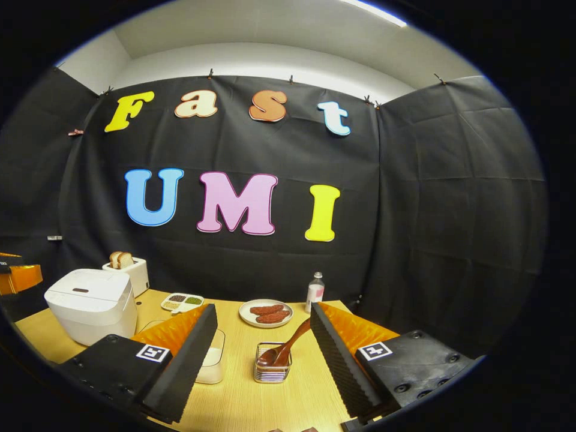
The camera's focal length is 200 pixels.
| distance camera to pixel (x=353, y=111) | 1.10 m. |
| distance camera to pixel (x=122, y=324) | 0.24 m. |
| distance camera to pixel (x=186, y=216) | 0.81 m. |
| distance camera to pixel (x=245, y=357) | 0.38 m. |
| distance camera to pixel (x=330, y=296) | 1.00 m. |
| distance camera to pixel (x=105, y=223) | 0.65 m. |
